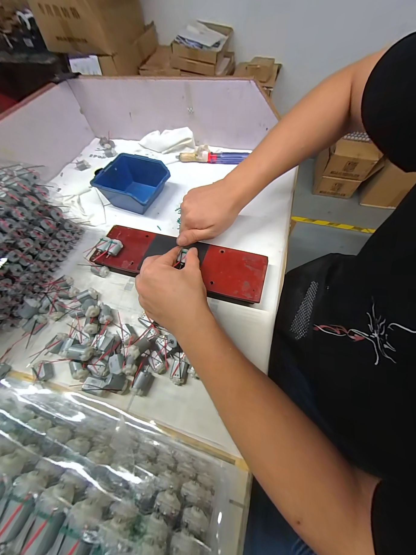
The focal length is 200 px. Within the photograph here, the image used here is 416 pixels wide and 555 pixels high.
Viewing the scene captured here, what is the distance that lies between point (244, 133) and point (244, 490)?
2.065 ft

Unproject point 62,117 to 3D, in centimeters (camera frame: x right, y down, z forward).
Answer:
(-36.6, -40.1, 49.3)

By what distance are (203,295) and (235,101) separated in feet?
1.454

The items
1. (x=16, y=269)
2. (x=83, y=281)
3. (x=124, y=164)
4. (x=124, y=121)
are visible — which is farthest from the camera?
(x=124, y=121)

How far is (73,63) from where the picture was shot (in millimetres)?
1114

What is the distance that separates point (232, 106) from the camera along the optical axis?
1.411ft

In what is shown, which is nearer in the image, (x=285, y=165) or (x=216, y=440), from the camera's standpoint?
(x=216, y=440)

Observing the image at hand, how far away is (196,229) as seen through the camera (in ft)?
0.996

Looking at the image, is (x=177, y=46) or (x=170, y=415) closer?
(x=170, y=415)

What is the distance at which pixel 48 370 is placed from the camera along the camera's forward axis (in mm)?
270

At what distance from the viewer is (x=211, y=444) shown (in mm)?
227

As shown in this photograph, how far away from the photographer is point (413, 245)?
1.004ft

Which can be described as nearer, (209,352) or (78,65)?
(209,352)

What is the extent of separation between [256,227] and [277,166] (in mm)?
107

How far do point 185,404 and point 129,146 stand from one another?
633 millimetres

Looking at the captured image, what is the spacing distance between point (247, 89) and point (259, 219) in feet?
0.886

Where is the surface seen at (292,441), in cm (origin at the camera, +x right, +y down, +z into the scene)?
(7.5, 14.4, 17.2)

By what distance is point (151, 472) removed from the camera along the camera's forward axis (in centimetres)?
17.1

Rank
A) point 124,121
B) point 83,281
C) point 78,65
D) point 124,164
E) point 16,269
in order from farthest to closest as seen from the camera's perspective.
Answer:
point 78,65
point 124,121
point 124,164
point 83,281
point 16,269

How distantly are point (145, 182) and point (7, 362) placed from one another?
0.414 meters

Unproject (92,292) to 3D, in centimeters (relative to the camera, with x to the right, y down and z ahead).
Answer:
(-18.9, 2.4, 31.9)

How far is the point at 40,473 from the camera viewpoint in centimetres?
13.5

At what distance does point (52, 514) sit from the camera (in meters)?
0.118
